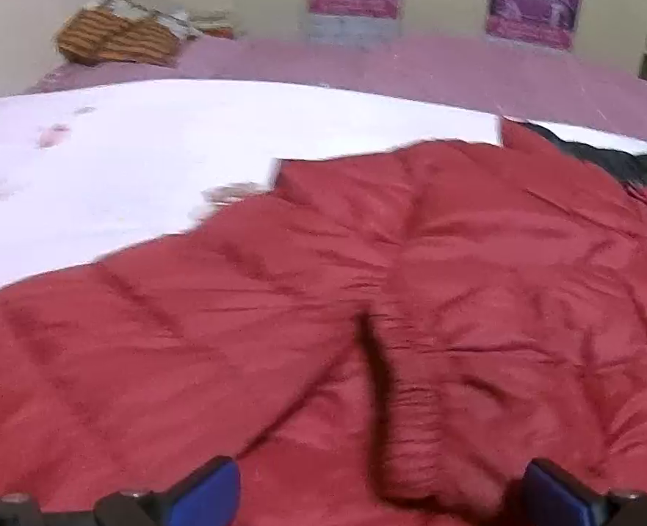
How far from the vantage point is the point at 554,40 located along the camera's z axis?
2145 millimetres

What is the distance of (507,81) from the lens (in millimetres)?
1499

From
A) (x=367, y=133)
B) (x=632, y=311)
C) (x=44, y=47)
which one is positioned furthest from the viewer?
(x=44, y=47)

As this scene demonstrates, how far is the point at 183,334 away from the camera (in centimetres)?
21.9

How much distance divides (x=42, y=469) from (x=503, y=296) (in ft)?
0.690

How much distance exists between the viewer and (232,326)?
0.735ft

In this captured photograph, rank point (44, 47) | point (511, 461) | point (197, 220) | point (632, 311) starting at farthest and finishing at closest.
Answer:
point (44, 47), point (197, 220), point (632, 311), point (511, 461)

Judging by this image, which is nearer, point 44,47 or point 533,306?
point 533,306

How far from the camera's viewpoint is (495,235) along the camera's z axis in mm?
287

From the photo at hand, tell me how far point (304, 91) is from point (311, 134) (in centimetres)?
9.6

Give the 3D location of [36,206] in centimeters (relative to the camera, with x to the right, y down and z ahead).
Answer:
(-19.8, -4.4, 34.0)

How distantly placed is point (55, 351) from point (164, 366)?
0.169 ft

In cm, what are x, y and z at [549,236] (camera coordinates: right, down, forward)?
(12.6, -1.7, 28.9)

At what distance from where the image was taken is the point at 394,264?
26.7 centimetres

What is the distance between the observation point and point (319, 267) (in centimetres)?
25.9

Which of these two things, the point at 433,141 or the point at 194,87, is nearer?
the point at 433,141

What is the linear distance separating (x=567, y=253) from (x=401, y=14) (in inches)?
87.54

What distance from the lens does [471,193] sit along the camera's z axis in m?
0.314

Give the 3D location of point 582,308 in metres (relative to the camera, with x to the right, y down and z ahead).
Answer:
(0.125, 0.020, 0.244)

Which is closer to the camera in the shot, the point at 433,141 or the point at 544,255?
the point at 544,255

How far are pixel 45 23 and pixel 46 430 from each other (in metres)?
1.595

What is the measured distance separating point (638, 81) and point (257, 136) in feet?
6.109

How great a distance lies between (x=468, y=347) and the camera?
221 millimetres
